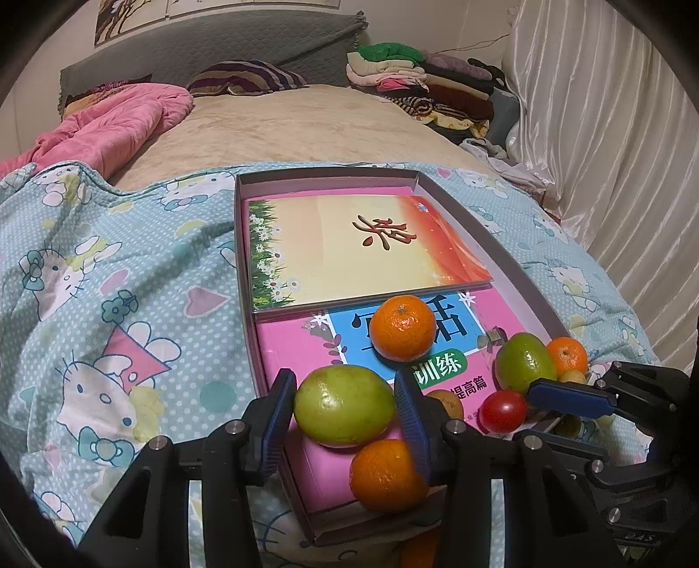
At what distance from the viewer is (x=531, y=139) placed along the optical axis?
1136 mm

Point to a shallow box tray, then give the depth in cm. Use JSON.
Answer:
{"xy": [515, 270], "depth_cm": 21.4}

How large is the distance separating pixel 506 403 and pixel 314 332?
0.417 ft

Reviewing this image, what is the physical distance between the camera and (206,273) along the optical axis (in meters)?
0.182

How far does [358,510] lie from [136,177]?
493 millimetres

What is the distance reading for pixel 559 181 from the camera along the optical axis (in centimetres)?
106.6

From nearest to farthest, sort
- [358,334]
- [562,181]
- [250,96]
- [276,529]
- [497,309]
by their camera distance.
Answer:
[276,529], [358,334], [497,309], [250,96], [562,181]

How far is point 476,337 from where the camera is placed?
7.36 inches

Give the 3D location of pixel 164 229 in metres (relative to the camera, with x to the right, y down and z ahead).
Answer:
(-0.178, -0.075, 0.211)

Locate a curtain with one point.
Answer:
[612,153]

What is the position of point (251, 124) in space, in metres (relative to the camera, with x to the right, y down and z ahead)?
(-0.220, -0.418, 0.487)

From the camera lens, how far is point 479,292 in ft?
0.721

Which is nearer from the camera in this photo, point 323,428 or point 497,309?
point 323,428

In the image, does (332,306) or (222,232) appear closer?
(332,306)

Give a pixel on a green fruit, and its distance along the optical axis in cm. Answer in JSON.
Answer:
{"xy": [344, 406], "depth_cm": 9.6}

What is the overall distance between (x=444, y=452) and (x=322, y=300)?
4.98 inches

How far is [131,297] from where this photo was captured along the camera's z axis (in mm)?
138

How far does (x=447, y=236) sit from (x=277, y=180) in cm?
18.6

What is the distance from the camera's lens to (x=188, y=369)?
13.4 cm

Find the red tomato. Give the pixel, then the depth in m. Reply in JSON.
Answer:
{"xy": [502, 409], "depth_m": 0.128}

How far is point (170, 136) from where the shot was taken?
0.444 meters
